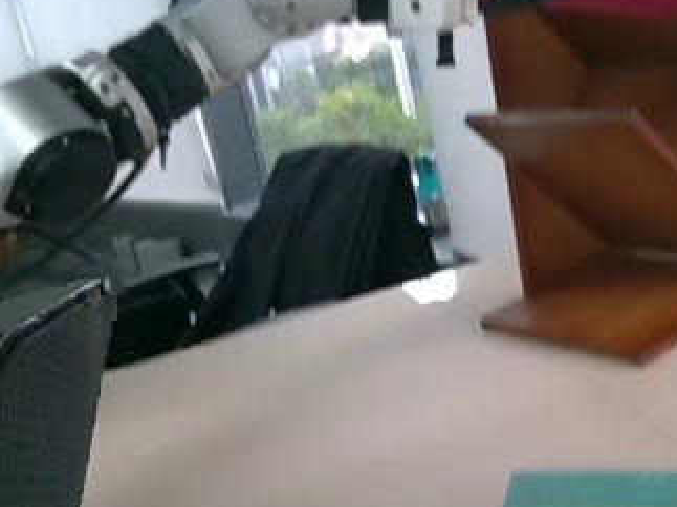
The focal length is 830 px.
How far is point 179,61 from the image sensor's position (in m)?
0.512

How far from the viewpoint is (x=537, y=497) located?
42.1cm

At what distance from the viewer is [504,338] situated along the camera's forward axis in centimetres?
67.4

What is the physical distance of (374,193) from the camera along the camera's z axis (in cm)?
118.4

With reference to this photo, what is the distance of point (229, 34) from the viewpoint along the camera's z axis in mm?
528

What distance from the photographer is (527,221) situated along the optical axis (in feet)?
2.363

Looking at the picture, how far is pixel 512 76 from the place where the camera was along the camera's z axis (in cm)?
71.9

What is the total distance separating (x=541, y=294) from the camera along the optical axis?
0.719 meters
